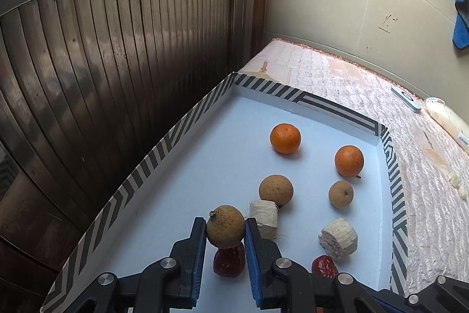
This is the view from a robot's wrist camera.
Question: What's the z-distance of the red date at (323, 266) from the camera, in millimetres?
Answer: About 124 millimetres.

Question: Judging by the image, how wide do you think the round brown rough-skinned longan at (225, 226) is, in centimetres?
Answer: Close to 2.1 centimetres.

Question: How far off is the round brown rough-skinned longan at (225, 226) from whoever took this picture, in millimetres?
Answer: 109 millimetres from the camera.

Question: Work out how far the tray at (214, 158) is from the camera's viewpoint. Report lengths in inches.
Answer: The tray at (214, 158) sits about 7.9 inches away.

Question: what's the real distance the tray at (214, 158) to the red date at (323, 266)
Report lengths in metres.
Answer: Estimated: 0.138 metres.

